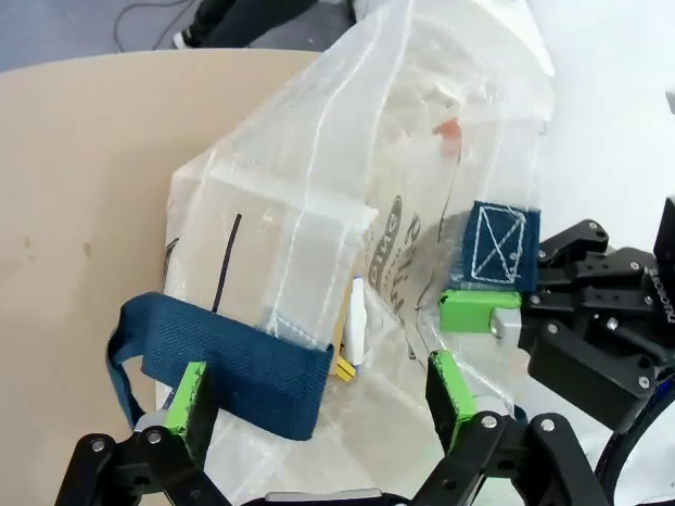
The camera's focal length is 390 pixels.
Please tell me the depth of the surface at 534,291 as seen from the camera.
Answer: It's roughly 16.0 centimeters from the lens.
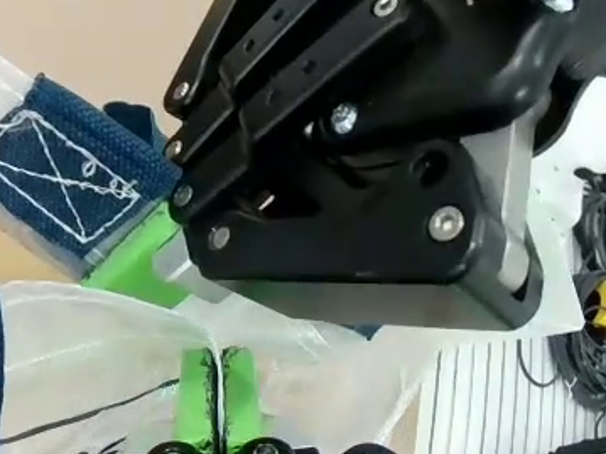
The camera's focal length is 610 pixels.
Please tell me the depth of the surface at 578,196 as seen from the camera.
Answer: It's roughly 80.3 centimeters from the lens.
